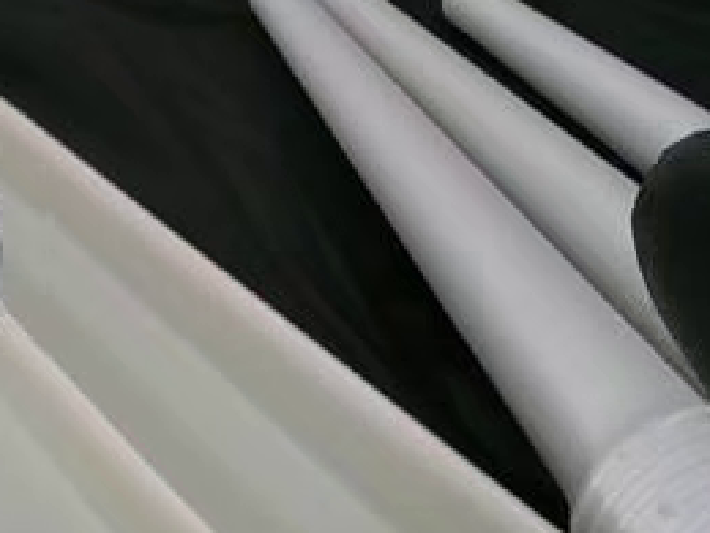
The spot at 389,203 or the spot at 124,416, which one's closer? Use a full sentence.
Answer: Of the two, the spot at 124,416 and the spot at 389,203, the one nearest the camera is the spot at 124,416.
How distant is the spot at 591,496 from the spot at 457,217? Use a full sentence.
Answer: The spot at 457,217 and the spot at 591,496 sit about 117 millimetres from each other.
In this picture, how far from the camera is the spot at 525,146? Use a full sentence.
Answer: The spot at 525,146 sits 383 millimetres from the camera.
How far off is the spot at 263,425 from whoever took this picture? Use a full sentence.
Answer: The depth of the spot at 263,425 is 270 millimetres.
